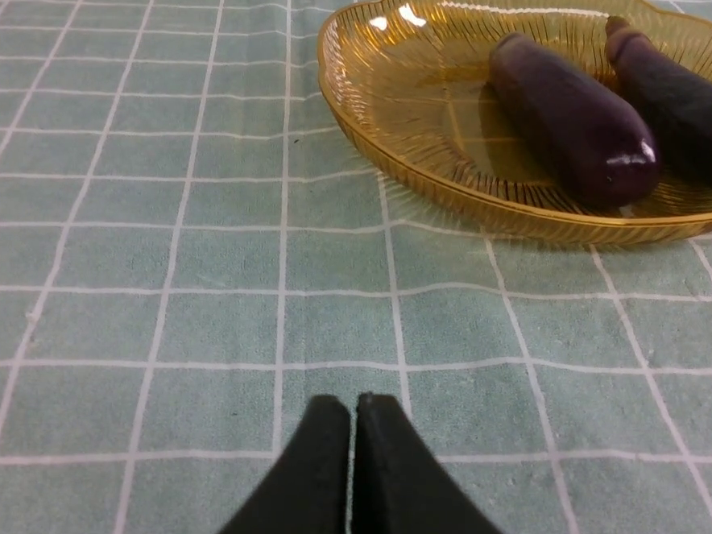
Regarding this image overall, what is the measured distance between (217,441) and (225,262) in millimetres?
91

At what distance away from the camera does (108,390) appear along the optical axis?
25.9 centimetres

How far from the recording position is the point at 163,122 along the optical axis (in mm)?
390

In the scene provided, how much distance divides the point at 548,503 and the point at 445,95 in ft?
0.856

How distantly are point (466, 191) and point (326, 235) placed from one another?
6.9cm

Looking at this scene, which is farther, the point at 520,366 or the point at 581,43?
the point at 581,43

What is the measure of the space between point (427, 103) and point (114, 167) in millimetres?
178

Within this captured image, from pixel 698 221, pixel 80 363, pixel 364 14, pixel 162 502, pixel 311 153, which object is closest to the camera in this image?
pixel 162 502

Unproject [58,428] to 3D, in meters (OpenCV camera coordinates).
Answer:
(-0.101, 0.055, 0.246)

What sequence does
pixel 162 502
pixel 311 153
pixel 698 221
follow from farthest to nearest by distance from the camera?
pixel 311 153 > pixel 698 221 > pixel 162 502

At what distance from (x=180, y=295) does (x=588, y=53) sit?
0.296 meters

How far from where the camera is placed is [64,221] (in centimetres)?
32.6

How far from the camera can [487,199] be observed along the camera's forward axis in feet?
0.968

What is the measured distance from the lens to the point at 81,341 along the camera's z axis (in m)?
0.275

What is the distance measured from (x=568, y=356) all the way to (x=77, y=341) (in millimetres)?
188

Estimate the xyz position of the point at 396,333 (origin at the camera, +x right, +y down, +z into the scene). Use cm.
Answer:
(1.6, 2.6, 28.7)

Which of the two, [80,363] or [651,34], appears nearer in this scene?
[80,363]

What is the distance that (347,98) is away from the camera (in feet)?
1.283

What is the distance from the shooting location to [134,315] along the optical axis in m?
0.287

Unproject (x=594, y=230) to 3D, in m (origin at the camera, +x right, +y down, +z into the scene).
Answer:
(0.099, -0.015, 0.305)

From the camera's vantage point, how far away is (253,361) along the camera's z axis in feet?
0.896

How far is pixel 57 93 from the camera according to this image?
0.405 metres

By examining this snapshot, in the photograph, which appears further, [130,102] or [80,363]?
[130,102]
